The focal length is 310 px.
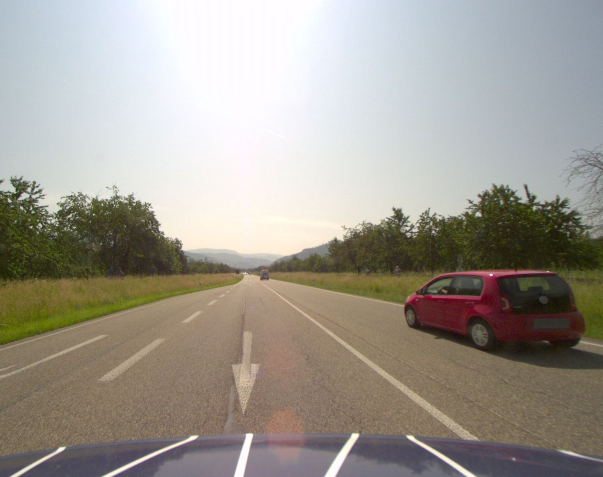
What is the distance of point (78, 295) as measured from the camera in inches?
623

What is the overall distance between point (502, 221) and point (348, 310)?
70.6 ft

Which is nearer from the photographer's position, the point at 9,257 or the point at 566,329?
the point at 566,329

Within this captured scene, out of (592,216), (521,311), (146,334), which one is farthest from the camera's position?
(592,216)

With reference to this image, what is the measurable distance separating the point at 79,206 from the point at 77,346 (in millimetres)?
31944

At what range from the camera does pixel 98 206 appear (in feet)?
101

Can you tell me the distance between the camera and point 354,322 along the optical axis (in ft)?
33.9

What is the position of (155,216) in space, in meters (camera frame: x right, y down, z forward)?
(-18.08, -2.71, 36.49)

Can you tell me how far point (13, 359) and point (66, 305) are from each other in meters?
9.26

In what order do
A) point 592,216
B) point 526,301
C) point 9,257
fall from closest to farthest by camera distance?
point 526,301, point 9,257, point 592,216

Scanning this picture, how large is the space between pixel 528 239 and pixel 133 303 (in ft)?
97.1

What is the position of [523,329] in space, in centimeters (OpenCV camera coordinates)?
(330, 143, 526)

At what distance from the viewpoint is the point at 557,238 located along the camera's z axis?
32350 millimetres

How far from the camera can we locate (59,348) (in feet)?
21.6

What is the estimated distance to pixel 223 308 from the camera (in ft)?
48.2

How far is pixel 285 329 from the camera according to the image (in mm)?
9135

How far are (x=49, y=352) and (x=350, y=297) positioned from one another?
16.3 m

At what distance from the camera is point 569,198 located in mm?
32928

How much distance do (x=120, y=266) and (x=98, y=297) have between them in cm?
2017

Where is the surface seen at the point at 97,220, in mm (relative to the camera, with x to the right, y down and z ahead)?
(-21728, -1939, 30450)

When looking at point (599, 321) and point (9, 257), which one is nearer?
point (599, 321)

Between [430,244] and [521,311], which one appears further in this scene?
[430,244]

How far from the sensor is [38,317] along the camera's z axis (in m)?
10.3
